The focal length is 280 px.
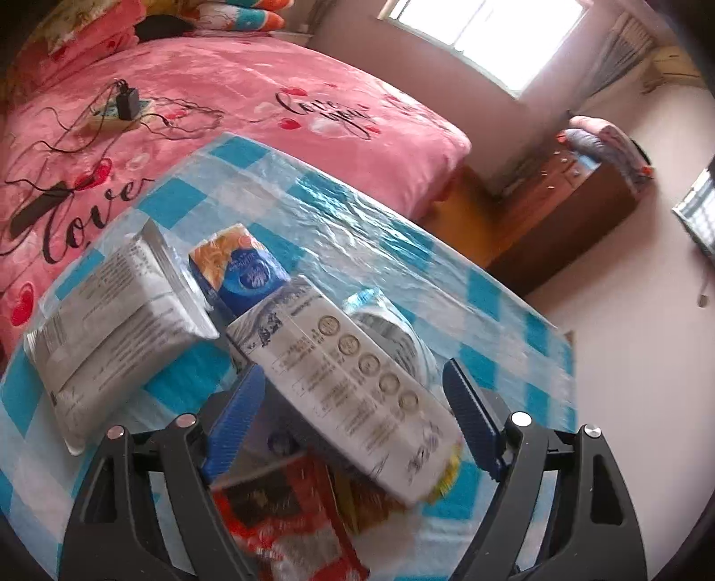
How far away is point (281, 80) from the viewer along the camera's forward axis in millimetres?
672

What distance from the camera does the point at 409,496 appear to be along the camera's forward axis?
4.13 inches

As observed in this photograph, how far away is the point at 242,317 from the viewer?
0.132 m

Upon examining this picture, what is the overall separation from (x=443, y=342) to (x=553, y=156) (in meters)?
1.929

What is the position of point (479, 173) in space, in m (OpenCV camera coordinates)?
(1.102, -1.037, 2.060)

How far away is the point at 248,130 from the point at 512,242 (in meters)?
1.359

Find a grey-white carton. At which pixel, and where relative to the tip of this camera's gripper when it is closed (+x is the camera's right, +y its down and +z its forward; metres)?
[352,393], offset (0.000, 0.013, -0.008)

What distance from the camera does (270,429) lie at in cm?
13.2

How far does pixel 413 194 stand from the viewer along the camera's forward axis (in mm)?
592

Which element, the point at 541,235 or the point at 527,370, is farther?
the point at 541,235

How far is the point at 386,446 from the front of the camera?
0.115m

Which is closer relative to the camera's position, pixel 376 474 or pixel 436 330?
pixel 376 474

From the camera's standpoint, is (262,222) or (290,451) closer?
(290,451)

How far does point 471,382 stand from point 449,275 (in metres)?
0.225

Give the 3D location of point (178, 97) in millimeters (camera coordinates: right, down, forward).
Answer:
(-443, -493, 455)

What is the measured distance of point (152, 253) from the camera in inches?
5.58

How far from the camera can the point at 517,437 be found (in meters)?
0.062

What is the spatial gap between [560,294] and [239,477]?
146.3cm
